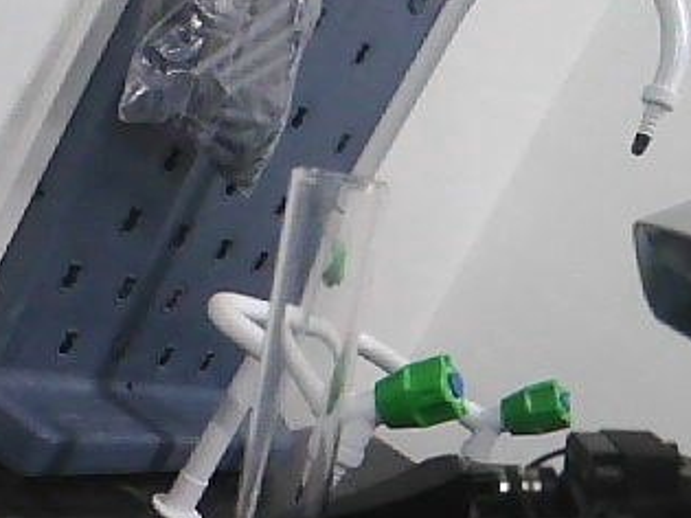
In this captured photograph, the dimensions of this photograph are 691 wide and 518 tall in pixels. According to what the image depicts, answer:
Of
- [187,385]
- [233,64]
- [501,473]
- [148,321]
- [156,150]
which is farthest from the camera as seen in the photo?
[187,385]

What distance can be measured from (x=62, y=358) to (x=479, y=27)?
642 millimetres

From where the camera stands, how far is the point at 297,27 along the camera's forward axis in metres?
0.82

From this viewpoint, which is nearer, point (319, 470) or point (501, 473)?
point (319, 470)

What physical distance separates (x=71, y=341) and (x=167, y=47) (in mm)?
273

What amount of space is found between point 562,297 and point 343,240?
132.4cm

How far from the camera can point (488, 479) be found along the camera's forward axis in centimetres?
25.0

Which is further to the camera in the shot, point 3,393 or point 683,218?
point 3,393

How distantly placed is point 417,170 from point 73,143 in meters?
0.59

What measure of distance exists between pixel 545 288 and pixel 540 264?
34 millimetres

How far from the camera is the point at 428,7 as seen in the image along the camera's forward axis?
3.483 feet

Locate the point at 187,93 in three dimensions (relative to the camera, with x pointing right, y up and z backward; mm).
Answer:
(-107, 111, -725)

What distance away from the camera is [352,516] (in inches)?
9.14

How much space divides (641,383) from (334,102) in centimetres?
62.6

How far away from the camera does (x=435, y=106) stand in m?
1.25

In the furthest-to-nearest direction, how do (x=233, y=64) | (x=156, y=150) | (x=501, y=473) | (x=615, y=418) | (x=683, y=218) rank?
(x=615, y=418), (x=156, y=150), (x=233, y=64), (x=501, y=473), (x=683, y=218)

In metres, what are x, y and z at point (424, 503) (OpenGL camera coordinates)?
(0.018, -0.055, -0.239)

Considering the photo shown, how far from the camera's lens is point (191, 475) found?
0.86m

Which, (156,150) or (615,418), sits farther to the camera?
(615,418)

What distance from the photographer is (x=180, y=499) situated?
86.0 cm

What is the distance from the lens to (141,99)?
0.70 m

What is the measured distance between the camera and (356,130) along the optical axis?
1066 mm

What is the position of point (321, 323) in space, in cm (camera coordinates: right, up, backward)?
(-0.4, -1.0, -15.6)
